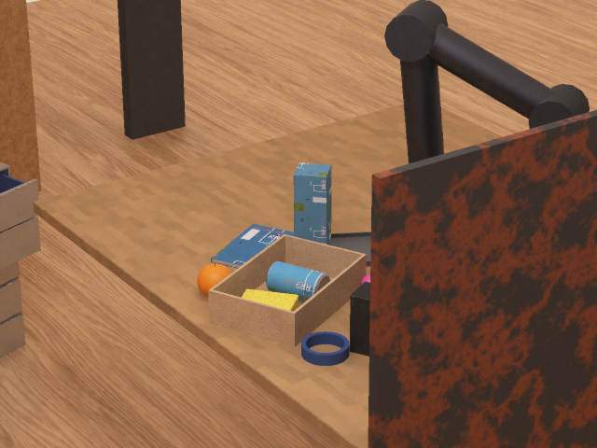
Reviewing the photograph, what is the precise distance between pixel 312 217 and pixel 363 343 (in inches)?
16.35

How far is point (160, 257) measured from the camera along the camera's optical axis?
3.583 metres

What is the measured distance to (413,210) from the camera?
2675 mm

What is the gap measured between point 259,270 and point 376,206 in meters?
0.838

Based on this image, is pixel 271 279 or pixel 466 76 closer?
pixel 466 76

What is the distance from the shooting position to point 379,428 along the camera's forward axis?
2.812 metres

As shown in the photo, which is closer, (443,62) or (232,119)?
(443,62)

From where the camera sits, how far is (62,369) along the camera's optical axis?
15.391 ft

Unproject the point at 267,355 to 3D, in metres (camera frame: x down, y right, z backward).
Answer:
(0.256, -0.061, -3.191)

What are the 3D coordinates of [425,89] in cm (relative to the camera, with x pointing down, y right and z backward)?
(-26.0, 24.6, -315.3)

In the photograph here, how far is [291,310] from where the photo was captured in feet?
10.771

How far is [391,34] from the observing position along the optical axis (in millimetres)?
3111

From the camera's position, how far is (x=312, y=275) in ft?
10.991

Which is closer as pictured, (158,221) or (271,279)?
(271,279)

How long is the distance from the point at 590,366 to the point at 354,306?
1.521ft

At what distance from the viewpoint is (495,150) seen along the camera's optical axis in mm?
2736

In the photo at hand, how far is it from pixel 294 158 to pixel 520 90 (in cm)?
107.0
